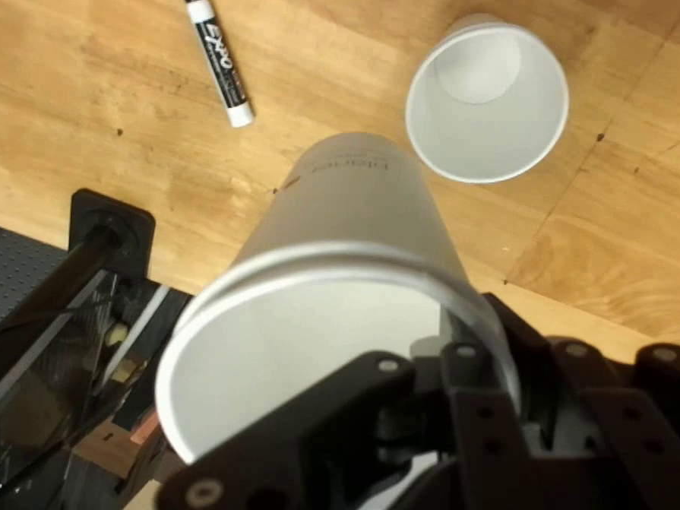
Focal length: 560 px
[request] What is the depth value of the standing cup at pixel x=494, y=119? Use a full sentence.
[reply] The picture puts the standing cup at pixel x=494, y=119 at a depth of 37.6 centimeters.
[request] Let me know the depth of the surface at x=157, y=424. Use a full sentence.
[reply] The distance between the lens and the surface at x=157, y=424 is 124.3 centimeters.
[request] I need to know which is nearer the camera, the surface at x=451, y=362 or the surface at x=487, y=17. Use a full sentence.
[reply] In this photo, of the surface at x=451, y=362 and the surface at x=487, y=17, the one closer to the camera is the surface at x=451, y=362.
